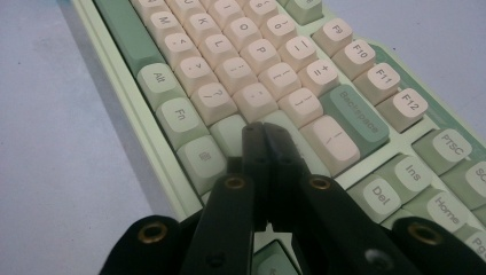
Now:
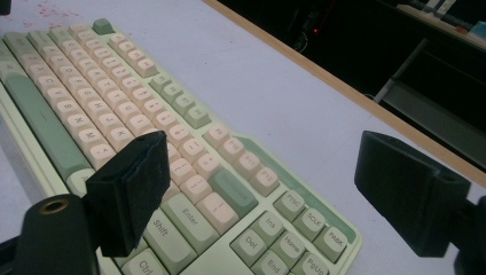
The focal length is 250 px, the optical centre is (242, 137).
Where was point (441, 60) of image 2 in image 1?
out of view
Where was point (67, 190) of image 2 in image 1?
[137, 88]
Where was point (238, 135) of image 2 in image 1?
[362, 40]
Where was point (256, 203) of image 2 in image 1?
[386, 139]
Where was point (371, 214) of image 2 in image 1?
out of view
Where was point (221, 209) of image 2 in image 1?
[338, 140]
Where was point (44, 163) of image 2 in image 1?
[112, 51]
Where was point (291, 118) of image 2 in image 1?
[427, 29]
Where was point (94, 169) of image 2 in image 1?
[169, 65]
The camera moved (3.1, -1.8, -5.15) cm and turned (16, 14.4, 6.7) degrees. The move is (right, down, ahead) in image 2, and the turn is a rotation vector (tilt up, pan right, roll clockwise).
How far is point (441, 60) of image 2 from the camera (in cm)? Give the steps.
In image 1: out of view, so can't triangulate
Depth by eye: about 128.1 cm
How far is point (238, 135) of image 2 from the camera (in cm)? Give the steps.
In image 1: (362, 40)
Lens distortion: small
Corrected for the turn = (362, 40) rotated by (-16, -14.4, -6.7) degrees = (280, 111)
Disparity in x = 280 - 238 = 42 px
Pixels from centre = 280 - 242 = 38 px
Depth = (focal length * move right - pixels from centre * move ahead) / disparity = (250 * 3.1 - 38 * (-5.15)) / 42 = (775 - (-195.7)) / 42 = 970.7 / 42 = 23.1 cm
